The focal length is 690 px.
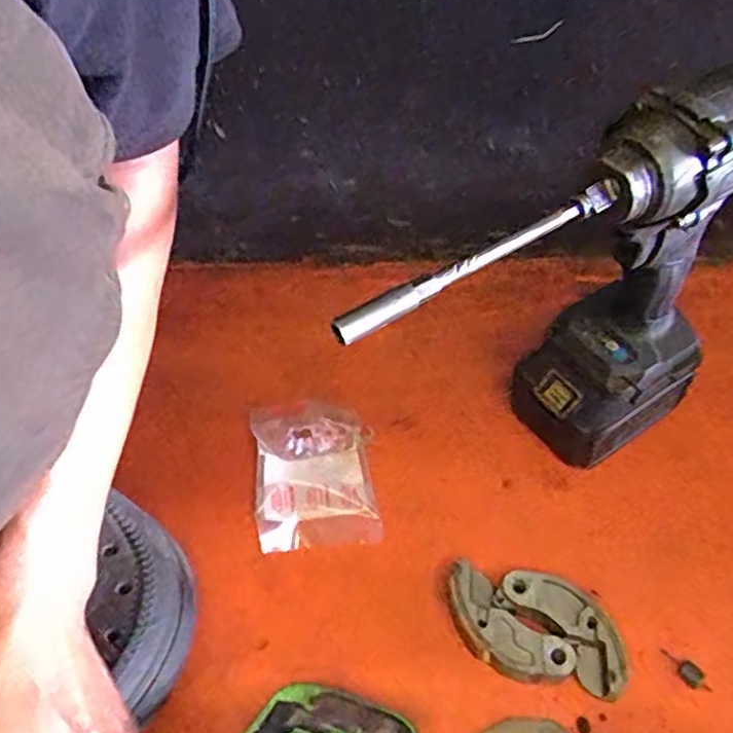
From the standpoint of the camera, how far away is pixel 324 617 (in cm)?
42.7

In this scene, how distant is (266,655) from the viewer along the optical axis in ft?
1.36

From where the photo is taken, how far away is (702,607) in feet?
1.36

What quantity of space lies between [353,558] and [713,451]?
0.27 meters

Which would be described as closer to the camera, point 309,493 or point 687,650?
point 687,650

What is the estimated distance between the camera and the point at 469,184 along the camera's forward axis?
0.55 m

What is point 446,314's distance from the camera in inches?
23.02

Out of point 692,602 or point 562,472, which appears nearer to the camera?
point 692,602

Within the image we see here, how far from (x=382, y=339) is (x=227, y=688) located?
28.3 cm

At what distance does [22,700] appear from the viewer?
281mm

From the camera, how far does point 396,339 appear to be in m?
0.57

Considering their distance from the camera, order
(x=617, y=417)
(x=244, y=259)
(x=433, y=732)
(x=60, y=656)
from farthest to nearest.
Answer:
(x=244, y=259), (x=617, y=417), (x=433, y=732), (x=60, y=656)

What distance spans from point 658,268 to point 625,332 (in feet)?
0.22

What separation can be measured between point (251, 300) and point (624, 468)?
0.33 meters

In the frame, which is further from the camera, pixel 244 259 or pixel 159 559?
pixel 244 259

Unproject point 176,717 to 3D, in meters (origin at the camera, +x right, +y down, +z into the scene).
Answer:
(-0.107, 0.197, 0.397)

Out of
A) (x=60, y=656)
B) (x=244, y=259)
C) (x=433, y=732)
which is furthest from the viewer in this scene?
(x=244, y=259)

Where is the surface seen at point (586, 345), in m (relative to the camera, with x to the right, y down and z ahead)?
(0.145, -0.014, 0.450)

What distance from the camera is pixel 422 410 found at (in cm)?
52.1

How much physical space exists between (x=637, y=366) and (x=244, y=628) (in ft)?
0.96

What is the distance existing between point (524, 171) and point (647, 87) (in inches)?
7.70

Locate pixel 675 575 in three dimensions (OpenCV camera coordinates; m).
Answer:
(0.195, 0.132, 0.428)

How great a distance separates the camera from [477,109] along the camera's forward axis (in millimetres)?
494
